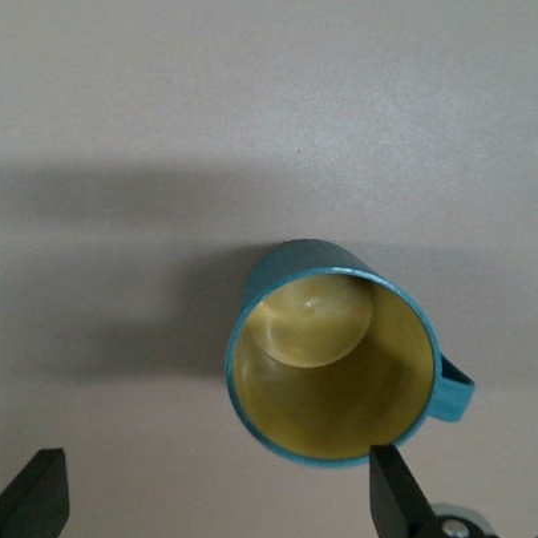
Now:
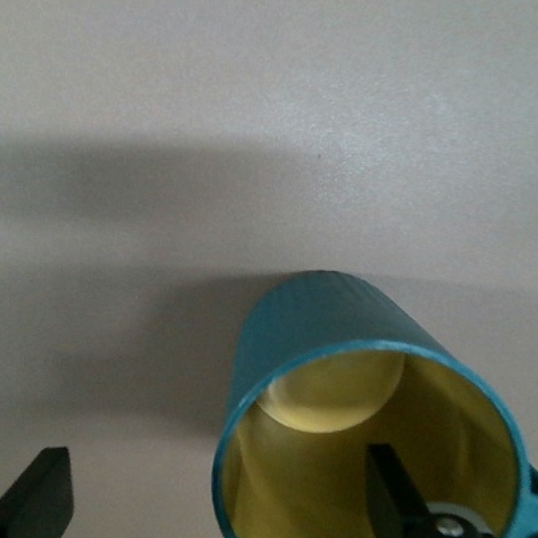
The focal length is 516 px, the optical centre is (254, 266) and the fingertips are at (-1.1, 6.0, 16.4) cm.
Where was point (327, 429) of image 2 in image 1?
[315, 364]
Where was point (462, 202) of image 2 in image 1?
[411, 182]
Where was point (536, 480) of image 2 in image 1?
[448, 367]
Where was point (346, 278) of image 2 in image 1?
[321, 242]
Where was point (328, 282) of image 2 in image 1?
[308, 245]
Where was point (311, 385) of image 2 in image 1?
[300, 330]
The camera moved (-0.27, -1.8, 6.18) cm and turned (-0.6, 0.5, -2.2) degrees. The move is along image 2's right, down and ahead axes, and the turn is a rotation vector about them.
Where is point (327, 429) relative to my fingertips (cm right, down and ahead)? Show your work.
Same point in image 1: (315, 364)
Lens distortion: small
Without the rotation = (315, 364) rotated by (0.6, -0.5, 2.2) degrees = (307, 360)
Disparity in y = 360 - 429 = -69 px
Pixels from centre = 360 - 266 = 94 px
Depth = (focal length × move down - pixels from centre × move ahead) / disparity = (516 × (-1.8) - 94 × 6.18) / (-69) = (-928.8 - 580.92) / (-69) = -1509.72 / (-69) = 21.9 cm
Right of the camera = (x - centre x) × depth / focal length = (327 - 254) × 21.9 / 516 = 3.1 cm
Down from the camera = (y - centre y) × depth / focal length = (429 - 266) × 21.9 / 516 = 6.9 cm
From the fingertips = (right, down, depth) - fingertips = (3.1, 6.9, 21.9) - (-1.1, 6.0, 16.4) = (4.2, 0.9, 5.5) cm
Between the fingers? no
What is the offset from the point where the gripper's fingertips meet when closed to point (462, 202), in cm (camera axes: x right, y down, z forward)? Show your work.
Same point in image 1: (411, 182)
Lens distortion: small
Without the rotation = (411, 182) rotated by (0.6, -0.5, 2.2) degrees = (410, 183)
Disparity in x = 410 - 462 = -52 px
Pixels from centre = 410 - 254 = 156 px
Depth = (focal length × move right - pixels from centre × move ahead) / disparity = (516 × (-0.27) - 156 × 6.18) / (-52) = (-139.32 - 964.08) / (-52) = -1103.4 / (-52) = 21.2 cm
Right of the camera = (x - centre x) × depth / focal length = (462 - 254) × 21.2 / 516 = 8.5 cm
Down from the camera = (y - centre y) × depth / focal length = (202 - 266) × 21.2 / 516 = -2.6 cm
From the fingertips = (right, down, depth) - fingertips = (8.5, -2.6, 21.2) - (-1.1, 6.0, 16.4) = (9.6, -8.6, 4.8) cm
Between the fingers? no
